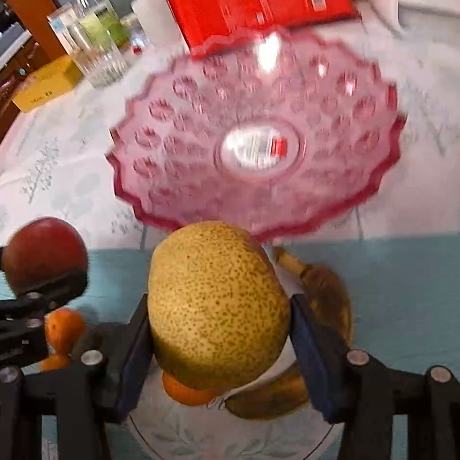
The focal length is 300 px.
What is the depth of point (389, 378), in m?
0.061
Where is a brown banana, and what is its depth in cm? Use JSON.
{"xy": [324, 296], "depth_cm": 19.9}
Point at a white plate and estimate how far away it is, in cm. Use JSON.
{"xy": [223, 446], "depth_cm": 18.7}
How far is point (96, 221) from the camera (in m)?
0.325
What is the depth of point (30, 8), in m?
0.463
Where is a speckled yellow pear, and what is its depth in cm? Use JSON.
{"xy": [215, 306], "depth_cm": 9.1}
